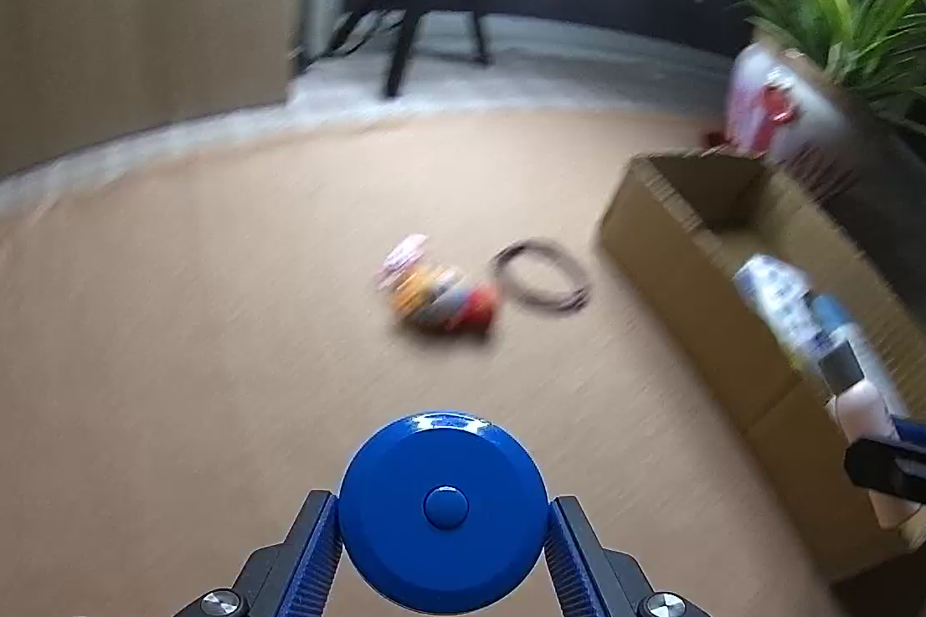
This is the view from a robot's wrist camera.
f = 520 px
Operator: narrower than 4.5 inches, the blue round lid?
Robot: yes
Operator: When you look at this picture and think about how far things are from the camera, which would you say is nearer, the blue round lid or the potted plant?
Robot: the blue round lid
Operator: Say which is more distant from the camera: the cardboard box or the tan cloth located at 98,396.
Robot: the cardboard box
